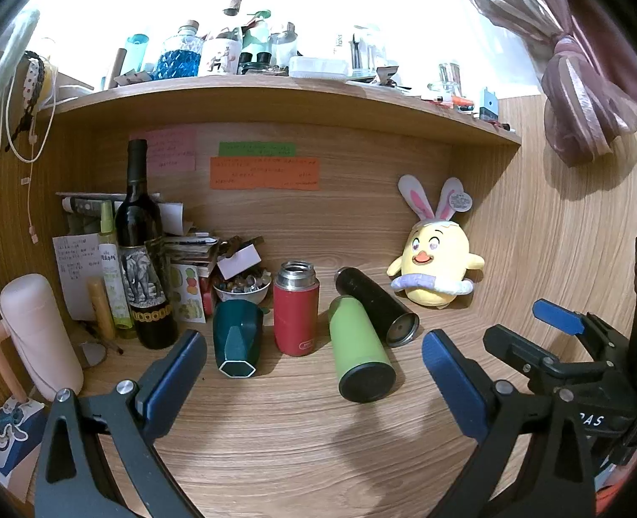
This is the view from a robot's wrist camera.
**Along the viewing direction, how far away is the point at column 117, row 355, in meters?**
Depth: 0.285m.

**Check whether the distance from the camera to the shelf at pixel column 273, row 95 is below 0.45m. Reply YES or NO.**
YES

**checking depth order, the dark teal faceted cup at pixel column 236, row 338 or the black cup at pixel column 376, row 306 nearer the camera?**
the dark teal faceted cup

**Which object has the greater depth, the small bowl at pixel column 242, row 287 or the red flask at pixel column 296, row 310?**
Probably the small bowl.

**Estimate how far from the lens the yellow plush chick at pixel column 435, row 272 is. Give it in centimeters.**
Approximately 45.5cm.

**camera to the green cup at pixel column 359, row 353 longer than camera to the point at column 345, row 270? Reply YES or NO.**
NO

